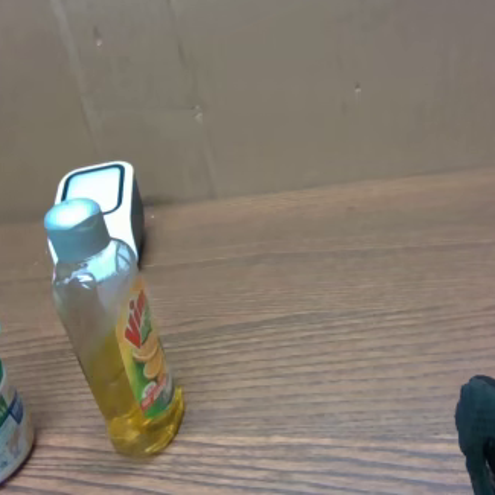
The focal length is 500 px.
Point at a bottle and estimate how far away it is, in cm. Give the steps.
Pixel: (96, 284)
Opposite edges: (71, 341), (151, 312)
Size in pixels = √((151 − 71)² + (341 − 312)²) = 85 px
Physical size ≈ 4.7 cm
Distance = focal length × physical size ÷ size in pixels = 500 × 4.7 ÷ 85 = 27.6 cm
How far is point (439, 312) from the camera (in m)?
0.372
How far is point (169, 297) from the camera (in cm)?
46.7
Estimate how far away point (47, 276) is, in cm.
55.6
